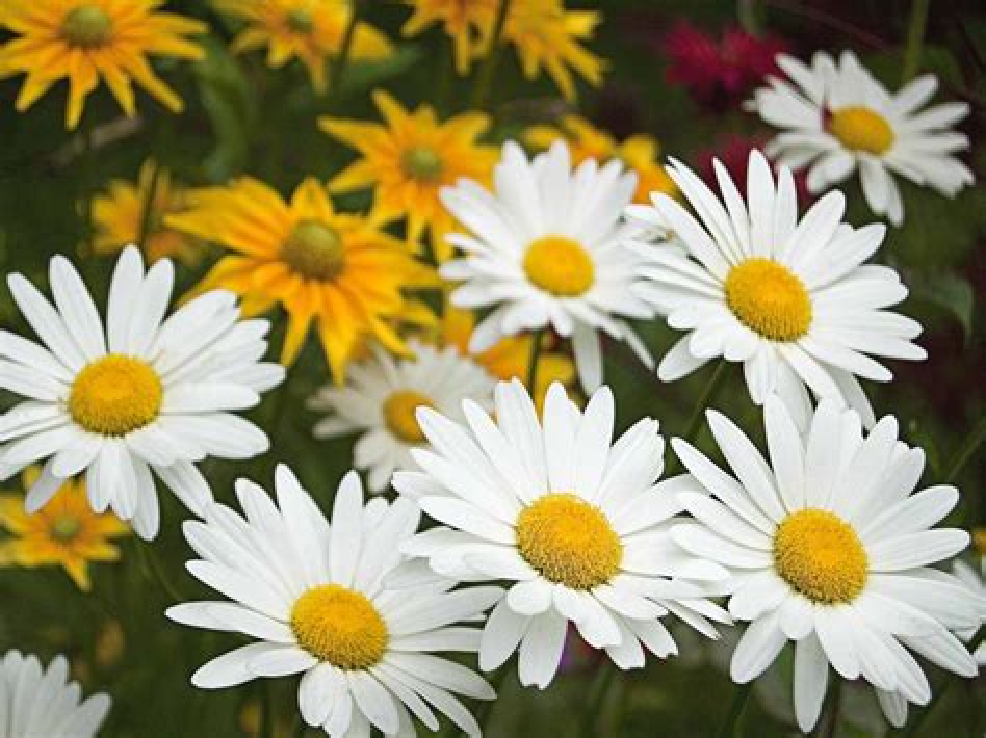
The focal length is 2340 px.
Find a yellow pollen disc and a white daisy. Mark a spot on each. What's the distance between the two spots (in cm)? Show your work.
Yellow pollen disc: pixel (568, 541), depth ≈ 48.2 cm
White daisy: pixel (560, 526), depth ≈ 48.4 cm
Difference in the image plane ≈ 0.3 cm
Depth difference = 48.4 − 48.2 = 0.2 cm
Straight-line distance = √(difference in the image plane² + depth difference²) = √(0.3² + 0.2²) = 0.4 cm
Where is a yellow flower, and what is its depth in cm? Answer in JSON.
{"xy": [308, 265], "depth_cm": 62.0}
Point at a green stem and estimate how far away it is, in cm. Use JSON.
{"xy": [699, 412], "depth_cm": 52.3}
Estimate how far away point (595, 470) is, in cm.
50.1
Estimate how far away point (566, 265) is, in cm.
62.7
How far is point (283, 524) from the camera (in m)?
0.503
